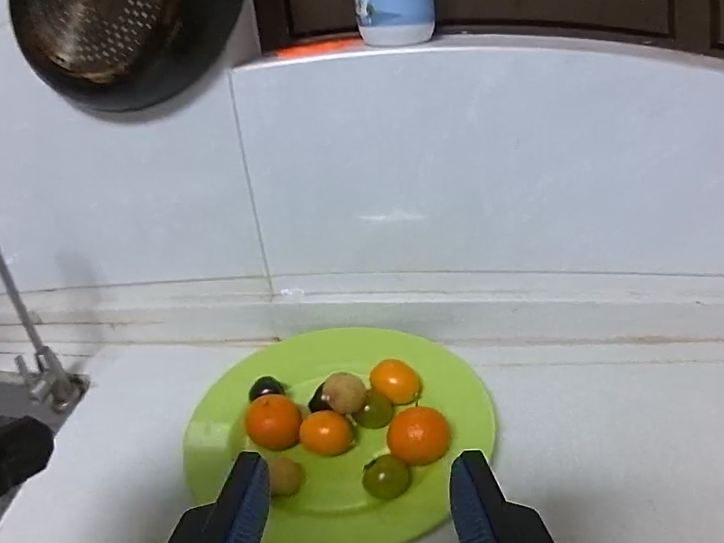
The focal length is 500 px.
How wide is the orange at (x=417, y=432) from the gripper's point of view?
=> 0.039 metres
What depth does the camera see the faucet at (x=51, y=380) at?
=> 0.418 metres
